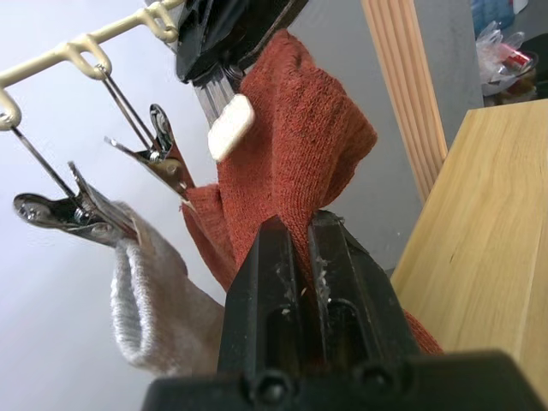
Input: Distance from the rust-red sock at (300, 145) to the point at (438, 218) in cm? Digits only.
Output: 27.4
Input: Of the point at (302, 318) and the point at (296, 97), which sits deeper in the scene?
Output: point at (296, 97)
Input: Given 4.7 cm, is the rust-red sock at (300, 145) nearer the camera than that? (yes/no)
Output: no
